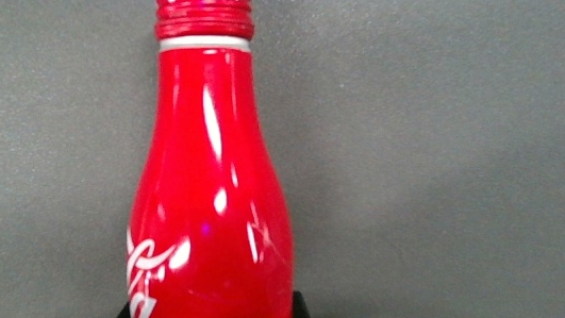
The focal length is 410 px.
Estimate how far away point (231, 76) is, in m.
0.106
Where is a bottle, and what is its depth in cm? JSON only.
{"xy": [210, 236], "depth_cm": 10.4}
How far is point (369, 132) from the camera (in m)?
0.149
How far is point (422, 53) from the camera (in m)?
0.145
